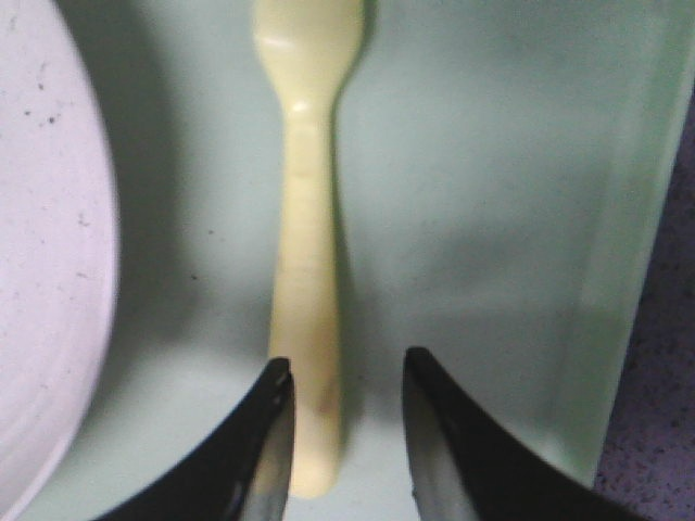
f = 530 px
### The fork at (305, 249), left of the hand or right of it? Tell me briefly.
Left for the fork at (305, 249).

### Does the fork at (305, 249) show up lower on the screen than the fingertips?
No.

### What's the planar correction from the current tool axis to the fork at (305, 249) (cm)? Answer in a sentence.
The gripper should go 1.3 centimeters left and 2.3 centimeters up.

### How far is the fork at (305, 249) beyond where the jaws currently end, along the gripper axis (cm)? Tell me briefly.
2.9 centimeters forward.

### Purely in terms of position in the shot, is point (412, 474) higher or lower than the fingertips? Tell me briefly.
In the shot, point (412, 474) appears lower than the fingertips.

